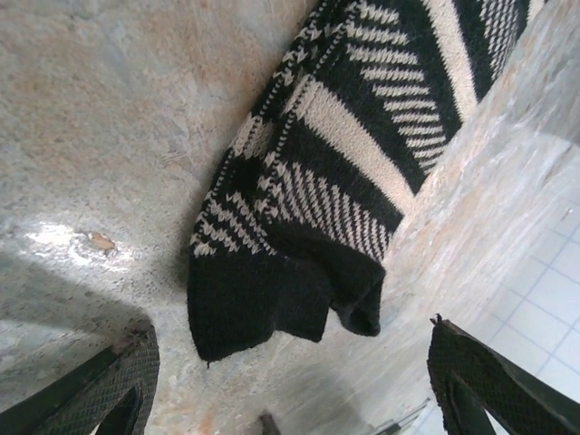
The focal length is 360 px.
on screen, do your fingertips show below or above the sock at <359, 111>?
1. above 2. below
2. below

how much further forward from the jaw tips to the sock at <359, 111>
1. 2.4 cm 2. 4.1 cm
1. 2.4 cm

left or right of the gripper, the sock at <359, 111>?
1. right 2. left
1. right

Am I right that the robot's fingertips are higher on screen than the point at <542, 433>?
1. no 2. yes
2. yes

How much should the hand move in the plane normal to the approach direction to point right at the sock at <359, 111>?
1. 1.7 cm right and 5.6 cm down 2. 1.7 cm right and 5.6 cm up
2. 1.7 cm right and 5.6 cm up

